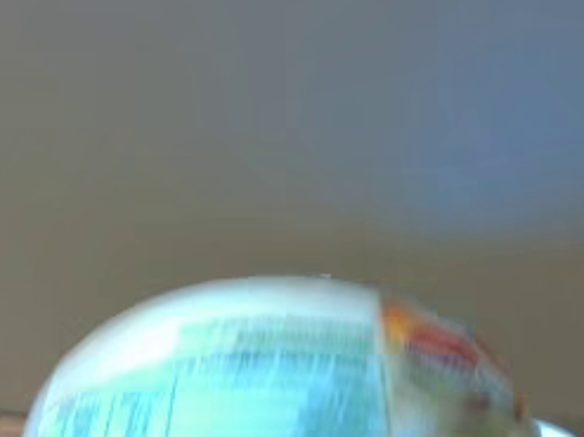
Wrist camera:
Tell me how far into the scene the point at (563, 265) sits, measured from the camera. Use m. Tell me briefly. Approximately 0.228 meters.
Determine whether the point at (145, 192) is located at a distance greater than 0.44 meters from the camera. no
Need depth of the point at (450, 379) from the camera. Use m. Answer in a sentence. It's 0.084 meters away.
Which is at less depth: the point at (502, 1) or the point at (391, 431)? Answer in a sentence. The point at (391, 431) is nearer.
